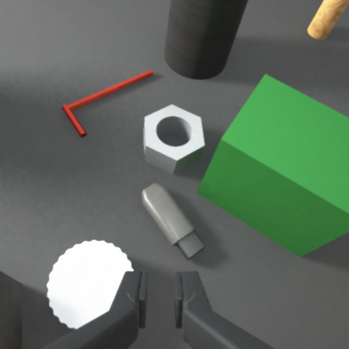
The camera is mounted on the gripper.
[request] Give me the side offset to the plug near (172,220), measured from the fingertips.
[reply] right: 6 mm
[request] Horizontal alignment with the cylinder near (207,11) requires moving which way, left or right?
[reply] right
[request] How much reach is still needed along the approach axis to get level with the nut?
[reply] about 133 mm
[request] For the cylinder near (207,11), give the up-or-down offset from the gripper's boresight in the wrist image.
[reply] up: 120 mm
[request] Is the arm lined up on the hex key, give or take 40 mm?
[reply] no
